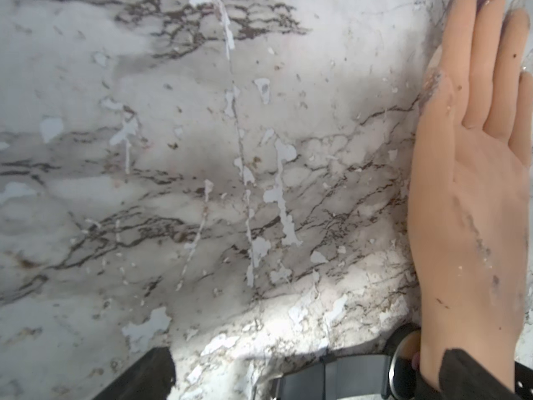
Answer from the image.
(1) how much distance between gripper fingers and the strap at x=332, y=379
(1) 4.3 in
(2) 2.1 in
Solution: (2) 2.1 in
